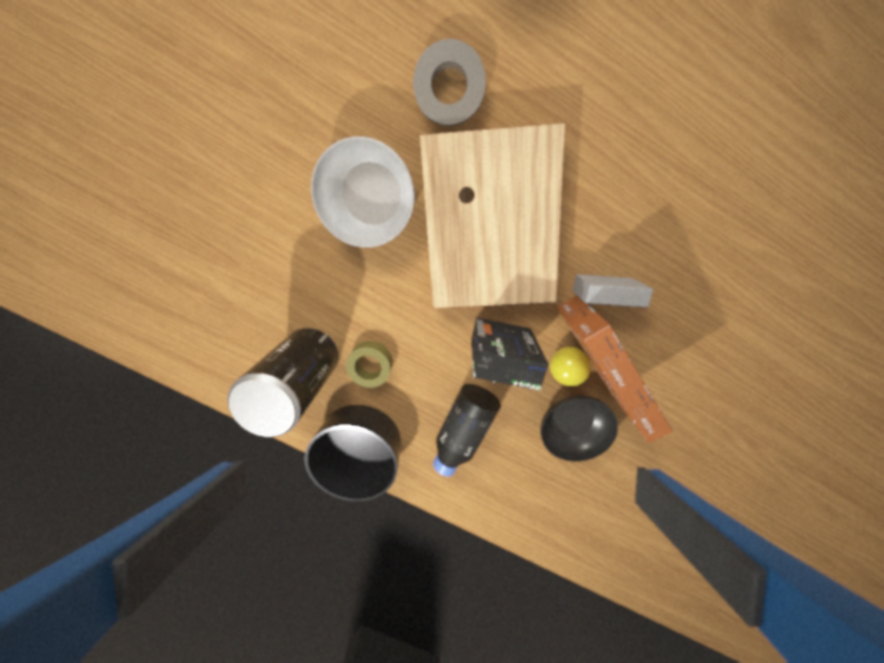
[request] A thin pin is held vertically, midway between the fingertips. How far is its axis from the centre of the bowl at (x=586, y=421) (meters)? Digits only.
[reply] 0.240
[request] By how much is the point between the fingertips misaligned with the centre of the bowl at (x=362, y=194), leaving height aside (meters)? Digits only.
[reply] 0.111
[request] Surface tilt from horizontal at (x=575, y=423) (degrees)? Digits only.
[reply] 0
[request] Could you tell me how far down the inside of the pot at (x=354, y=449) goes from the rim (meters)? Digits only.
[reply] 0.045
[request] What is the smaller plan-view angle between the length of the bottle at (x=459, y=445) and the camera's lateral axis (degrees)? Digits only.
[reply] 67
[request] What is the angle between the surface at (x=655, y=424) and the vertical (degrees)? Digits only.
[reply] 90
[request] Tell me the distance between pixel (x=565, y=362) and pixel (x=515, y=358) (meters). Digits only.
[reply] 0.090
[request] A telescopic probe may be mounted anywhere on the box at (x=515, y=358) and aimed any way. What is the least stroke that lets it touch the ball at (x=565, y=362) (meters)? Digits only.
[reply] 0.027
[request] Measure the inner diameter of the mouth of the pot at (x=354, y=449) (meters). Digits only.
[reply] 0.106
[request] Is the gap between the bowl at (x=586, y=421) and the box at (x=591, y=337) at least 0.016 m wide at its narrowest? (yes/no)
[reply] No.
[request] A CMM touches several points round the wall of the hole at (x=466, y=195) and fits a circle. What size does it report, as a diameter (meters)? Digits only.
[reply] 0.015
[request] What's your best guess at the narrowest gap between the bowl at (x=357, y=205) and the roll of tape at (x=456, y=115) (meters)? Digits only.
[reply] 0.043
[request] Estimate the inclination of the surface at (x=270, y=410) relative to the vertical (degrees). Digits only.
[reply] 90
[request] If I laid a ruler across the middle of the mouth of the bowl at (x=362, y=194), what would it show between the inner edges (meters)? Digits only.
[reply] 0.091
